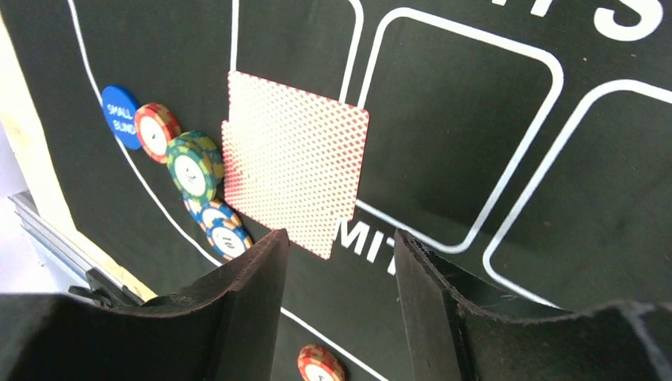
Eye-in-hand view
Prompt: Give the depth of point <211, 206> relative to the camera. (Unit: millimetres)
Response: ~242 millimetres

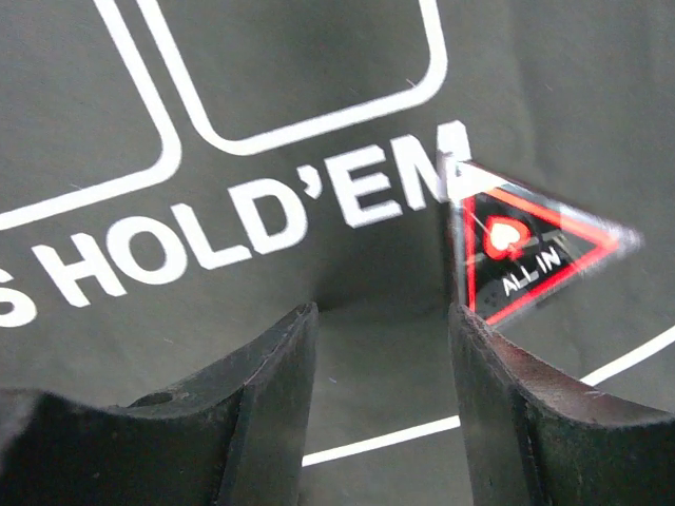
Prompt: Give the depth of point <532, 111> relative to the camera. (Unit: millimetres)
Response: ~129 millimetres

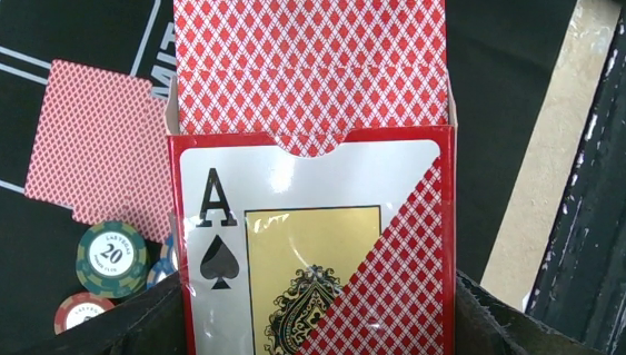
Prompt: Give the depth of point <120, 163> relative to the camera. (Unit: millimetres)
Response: ~309 millimetres

